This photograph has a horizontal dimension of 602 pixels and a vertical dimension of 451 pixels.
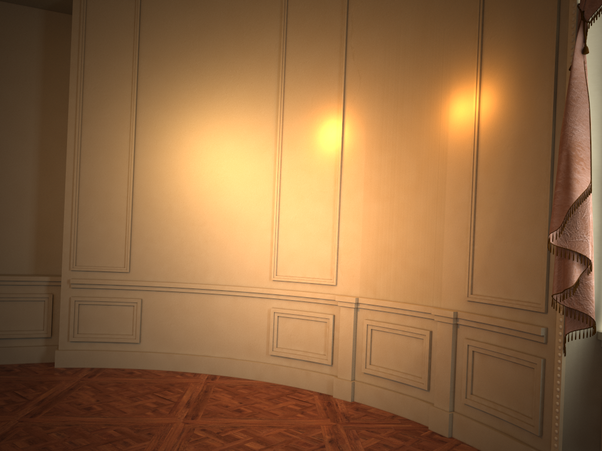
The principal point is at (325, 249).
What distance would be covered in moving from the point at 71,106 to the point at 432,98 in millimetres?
3586

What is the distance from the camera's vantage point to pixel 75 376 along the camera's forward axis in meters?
4.88

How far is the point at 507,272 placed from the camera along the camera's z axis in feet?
10.9

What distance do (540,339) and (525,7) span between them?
2056 millimetres

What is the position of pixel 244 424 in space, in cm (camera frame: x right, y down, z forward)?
(-58, 126, 374)

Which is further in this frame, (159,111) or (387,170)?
(159,111)

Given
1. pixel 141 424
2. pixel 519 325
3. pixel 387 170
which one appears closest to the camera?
pixel 519 325

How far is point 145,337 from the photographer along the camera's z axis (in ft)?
17.3

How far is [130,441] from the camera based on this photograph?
3.34 meters

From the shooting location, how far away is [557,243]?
279 centimetres

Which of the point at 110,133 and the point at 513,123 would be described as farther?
the point at 110,133

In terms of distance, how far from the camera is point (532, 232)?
3136mm

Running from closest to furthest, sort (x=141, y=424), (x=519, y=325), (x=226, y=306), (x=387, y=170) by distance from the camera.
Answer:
(x=519, y=325)
(x=141, y=424)
(x=387, y=170)
(x=226, y=306)

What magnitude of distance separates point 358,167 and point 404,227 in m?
0.72

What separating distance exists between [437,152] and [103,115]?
11.2ft

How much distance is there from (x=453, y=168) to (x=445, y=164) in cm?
9

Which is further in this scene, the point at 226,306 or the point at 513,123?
the point at 226,306

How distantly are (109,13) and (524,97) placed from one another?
13.8 feet

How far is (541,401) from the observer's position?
2.99 metres

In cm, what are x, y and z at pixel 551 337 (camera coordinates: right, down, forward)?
(129, 50, 296)

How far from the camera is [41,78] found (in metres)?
5.57

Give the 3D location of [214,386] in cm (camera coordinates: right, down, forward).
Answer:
(-100, 124, 472)

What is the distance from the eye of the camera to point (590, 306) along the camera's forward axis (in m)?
2.75
